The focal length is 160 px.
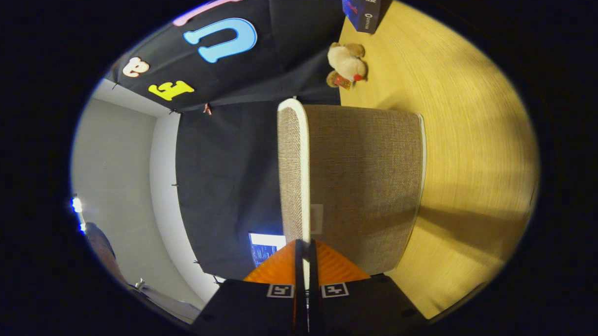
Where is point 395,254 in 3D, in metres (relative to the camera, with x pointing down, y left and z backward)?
(0.139, -0.134, -0.164)

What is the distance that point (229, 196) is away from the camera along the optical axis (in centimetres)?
111.2

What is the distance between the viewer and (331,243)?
0.152 meters

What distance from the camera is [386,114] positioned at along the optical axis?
5.36 inches

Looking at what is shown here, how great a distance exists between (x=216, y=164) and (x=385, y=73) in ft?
4.046

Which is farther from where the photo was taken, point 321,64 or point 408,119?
point 321,64

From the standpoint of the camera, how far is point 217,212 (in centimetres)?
112.7

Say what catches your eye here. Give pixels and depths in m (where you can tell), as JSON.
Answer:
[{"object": "wooden table", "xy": [460, 115]}, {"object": "plush toy", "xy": [347, 64], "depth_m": 0.285}]

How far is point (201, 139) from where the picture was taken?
1176 mm

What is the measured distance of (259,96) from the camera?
1.058 meters

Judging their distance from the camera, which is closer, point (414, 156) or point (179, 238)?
point (414, 156)

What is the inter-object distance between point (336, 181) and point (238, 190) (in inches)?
42.53

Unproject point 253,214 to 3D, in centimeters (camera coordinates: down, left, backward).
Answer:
(38.0, 32.9, -107.7)

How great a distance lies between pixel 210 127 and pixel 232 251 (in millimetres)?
1212

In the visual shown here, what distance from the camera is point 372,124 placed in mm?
137

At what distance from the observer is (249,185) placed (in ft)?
3.569

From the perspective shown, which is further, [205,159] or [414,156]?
[205,159]

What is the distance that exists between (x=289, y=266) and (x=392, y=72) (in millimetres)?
316
